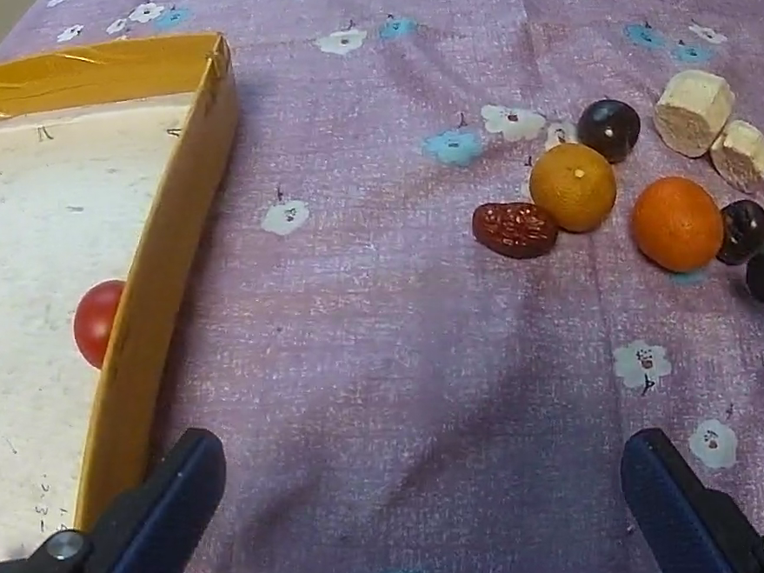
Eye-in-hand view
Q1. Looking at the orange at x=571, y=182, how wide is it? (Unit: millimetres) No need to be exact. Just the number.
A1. 31

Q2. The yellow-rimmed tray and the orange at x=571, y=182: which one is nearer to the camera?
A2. orange

